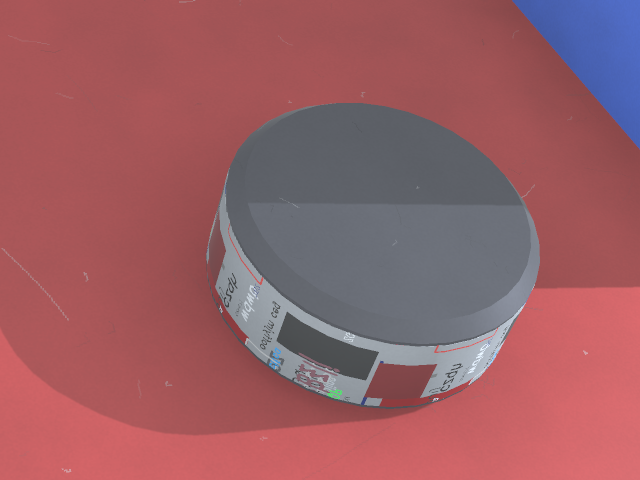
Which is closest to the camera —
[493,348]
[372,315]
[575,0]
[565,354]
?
[372,315]

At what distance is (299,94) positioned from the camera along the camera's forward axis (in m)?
0.43

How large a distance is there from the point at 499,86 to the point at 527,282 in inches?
4.92

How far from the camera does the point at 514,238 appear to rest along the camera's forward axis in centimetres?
35.8

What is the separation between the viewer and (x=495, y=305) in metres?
0.34

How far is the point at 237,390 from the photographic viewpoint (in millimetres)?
347

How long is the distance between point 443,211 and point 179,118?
0.310ft

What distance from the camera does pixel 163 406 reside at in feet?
1.11

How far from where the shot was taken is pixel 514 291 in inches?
13.63

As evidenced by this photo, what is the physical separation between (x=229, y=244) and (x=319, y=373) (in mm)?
39

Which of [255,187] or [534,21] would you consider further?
[534,21]

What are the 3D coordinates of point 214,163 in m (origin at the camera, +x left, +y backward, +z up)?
(0.031, -0.400, 0.022)

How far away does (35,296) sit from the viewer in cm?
35.1

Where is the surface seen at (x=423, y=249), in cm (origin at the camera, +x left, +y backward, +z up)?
(-2.6, -34.7, -0.2)

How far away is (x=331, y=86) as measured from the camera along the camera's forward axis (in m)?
0.44

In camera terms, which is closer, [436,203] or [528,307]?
[436,203]

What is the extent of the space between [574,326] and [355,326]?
9.1 centimetres
